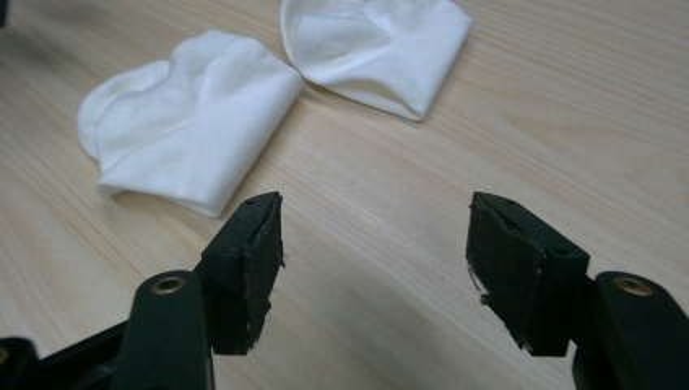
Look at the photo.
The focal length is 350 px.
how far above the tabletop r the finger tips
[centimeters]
3.2 cm

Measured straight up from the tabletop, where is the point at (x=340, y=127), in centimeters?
0.0 cm

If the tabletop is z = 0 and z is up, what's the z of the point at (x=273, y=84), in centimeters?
1.9 cm

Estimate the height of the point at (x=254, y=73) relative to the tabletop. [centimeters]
2.3 cm

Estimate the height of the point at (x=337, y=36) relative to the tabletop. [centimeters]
2.1 cm

